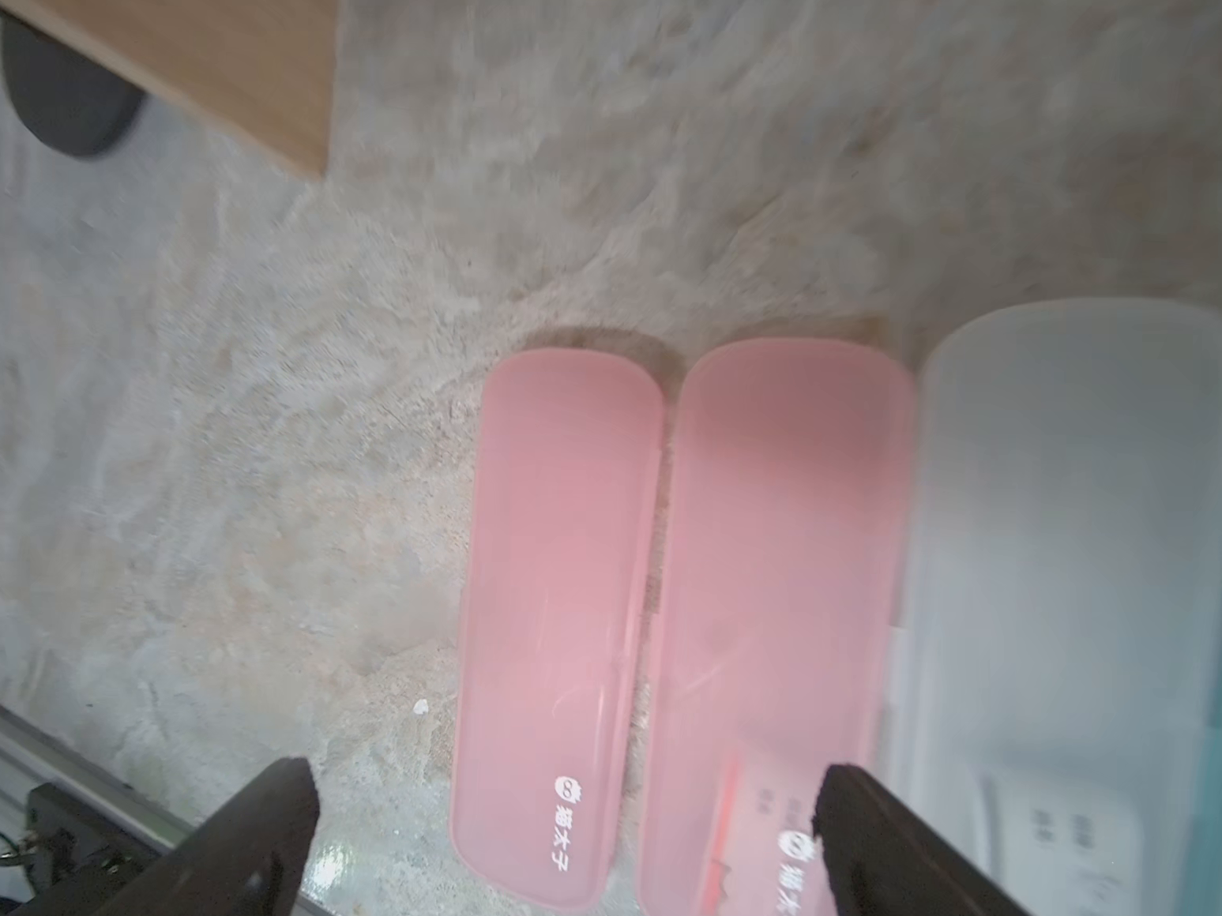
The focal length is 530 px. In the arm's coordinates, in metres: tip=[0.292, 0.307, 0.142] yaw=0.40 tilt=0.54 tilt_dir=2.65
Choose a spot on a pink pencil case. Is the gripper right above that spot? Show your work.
Pink pencil case: at (573, 409)
Going straight down, the gripper lands at: (677, 603)
Error right in the picture ≈ -0.045 m
Error up in the picture ≈ 0.073 m
Picture right, in the arm's axes = (cos(yaw), sin(yaw)) = (cos(0.40), sin(0.40)) = (0.921, 0.389)
Picture up, in the arm's axes = (-sin(yaw), cos(yaw)) = (-0.389, 0.921)
Move = error right × picture right + error up × picture up = -0.045 × (0.921, 0.389) + 0.073 × (-0.389, 0.921) = (-0.070, 0.050) m
New position = tip + move = (0.292, 0.307) + (-0.070, 0.050) = (0.222, 0.357) m
Distance to move = √((-0.070)² + 0.050²) = 0.086 m
Lined up (within 0.02 m)? 0.086 ≥ 0.02, so no
